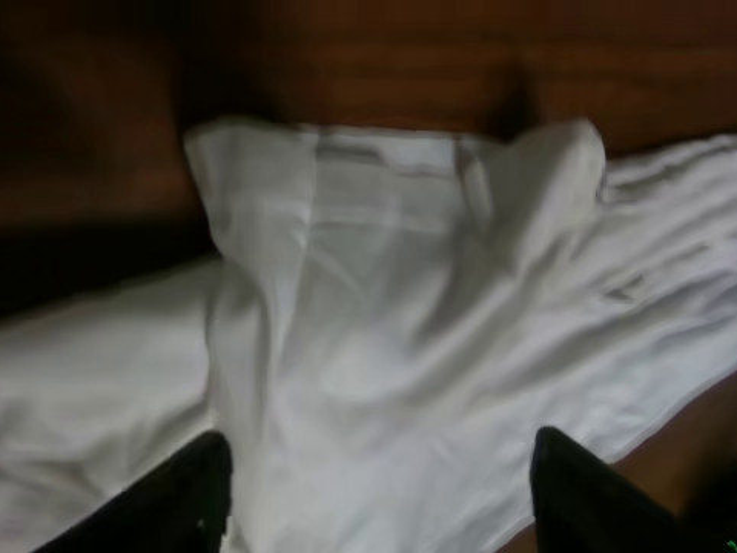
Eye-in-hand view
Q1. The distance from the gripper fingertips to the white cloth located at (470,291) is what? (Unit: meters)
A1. 0.106m

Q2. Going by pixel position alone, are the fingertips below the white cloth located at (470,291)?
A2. yes

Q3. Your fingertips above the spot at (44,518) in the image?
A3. yes

